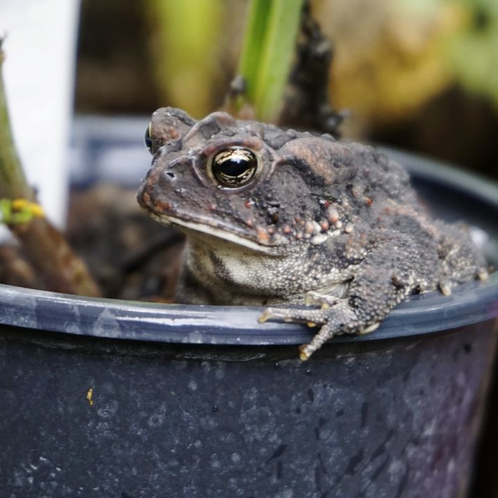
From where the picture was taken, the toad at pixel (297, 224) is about 22.1cm away.
